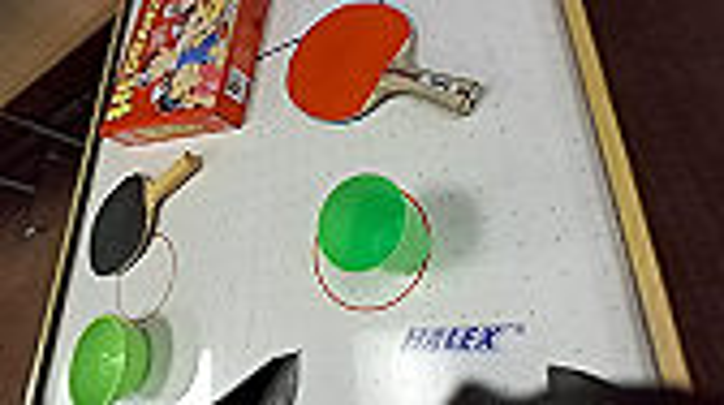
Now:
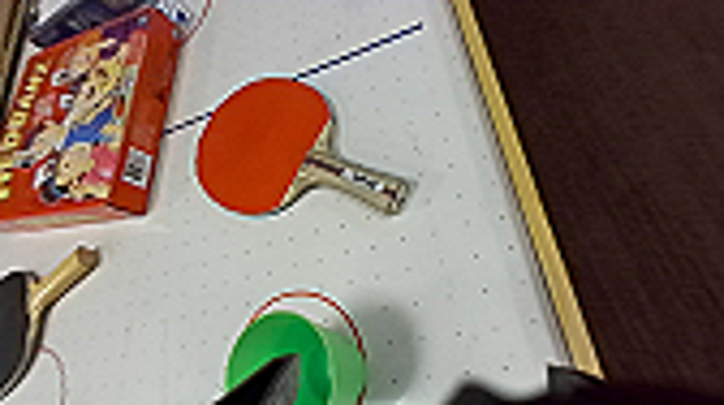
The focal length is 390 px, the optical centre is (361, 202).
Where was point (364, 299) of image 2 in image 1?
[432, 188]
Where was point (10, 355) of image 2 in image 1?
[131, 237]
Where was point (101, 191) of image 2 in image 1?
[208, 101]
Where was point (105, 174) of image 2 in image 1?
[211, 87]
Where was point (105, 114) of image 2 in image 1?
[209, 39]
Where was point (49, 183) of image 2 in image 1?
[165, 97]
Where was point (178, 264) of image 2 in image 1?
[269, 165]
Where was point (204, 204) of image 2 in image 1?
[293, 115]
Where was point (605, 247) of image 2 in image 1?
[680, 211]
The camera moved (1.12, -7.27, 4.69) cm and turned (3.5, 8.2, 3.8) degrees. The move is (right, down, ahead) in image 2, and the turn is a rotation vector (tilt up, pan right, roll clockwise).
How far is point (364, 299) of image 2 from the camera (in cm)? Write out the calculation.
Same point in image 1: (432, 188)
Lens distortion: small
With the camera's turn undone = (432, 188) rotated by (-3.5, -8.2, -3.8) degrees = (375, 209)
Parallax in y = 209 - 299 = -90 px
Pixels from centre = 209 - 202 = 7 px
Depth = (focal length · move down - pixels from centre · move ahead) / parallax = (390 · (-7.27) - 7 · 4.69) / (-90) = (-2835.3 - 32.83) / (-90) = -2868.13 / (-90) = 31.9 cm
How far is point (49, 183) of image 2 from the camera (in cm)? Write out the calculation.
Same point in image 1: (165, 97)
Lens distortion: small
With the camera's turn undone = (165, 97) rotated by (-3.5, -8.2, -3.8) degrees = (86, 130)
Parallax in y = 130 - 183 = -53 px
Pixels from centre = 130 - 202 = -72 px
Depth = (focal length · move down - pixels from centre · move ahead) / parallax = (390 · (-7.27) - (-72) · 4.69) / (-53) = (-2835.3 - (-337.68)) / (-53) = -2497.62 / (-53) = 47.1 cm
